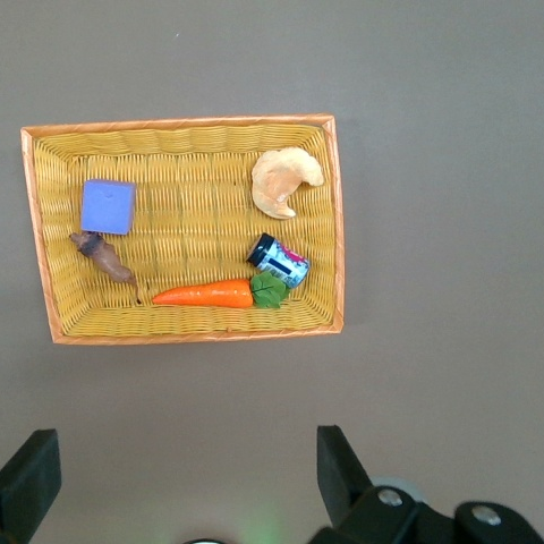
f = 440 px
**Would a photo of the purple cube seen at (x=109, y=201) taken from the same distance as one of the yellow basket seen at (x=197, y=220) show it larger? Format: JSON**
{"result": "no"}

**If the purple cube seen at (x=109, y=201) were pushed a little toward the right edge of the frame, would it get farther from the centre? Format: JSON**
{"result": "no"}

**The left gripper takes the yellow basket seen at (x=197, y=220) and the right gripper takes the purple cube seen at (x=109, y=201), both held across their width. Which gripper is closed further, left arm or right arm? Format: JSON**
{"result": "right arm"}

